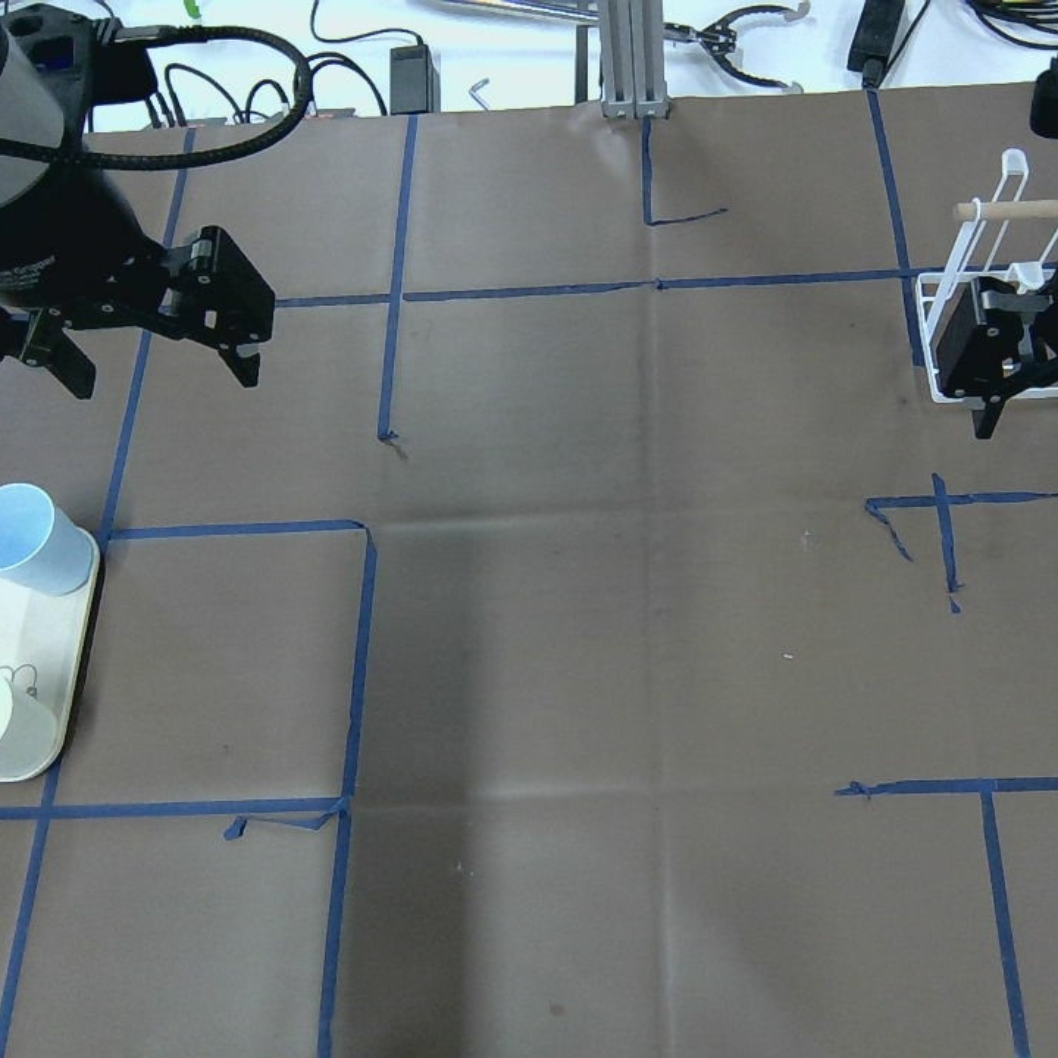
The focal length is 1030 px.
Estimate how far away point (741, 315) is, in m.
0.959
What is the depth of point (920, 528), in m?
0.864
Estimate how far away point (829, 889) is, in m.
0.750
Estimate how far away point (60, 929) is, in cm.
77.0
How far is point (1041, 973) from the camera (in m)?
0.721
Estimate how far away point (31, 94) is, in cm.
38.7
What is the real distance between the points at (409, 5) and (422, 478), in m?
0.713
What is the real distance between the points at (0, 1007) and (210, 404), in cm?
51.2
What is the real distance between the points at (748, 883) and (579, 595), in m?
0.264
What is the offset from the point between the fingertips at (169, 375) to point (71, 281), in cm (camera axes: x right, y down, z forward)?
1.5, -2.1, -12.7
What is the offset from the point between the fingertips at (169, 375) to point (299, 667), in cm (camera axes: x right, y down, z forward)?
-1.9, 19.9, 27.9
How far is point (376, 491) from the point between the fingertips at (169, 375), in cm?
34.9
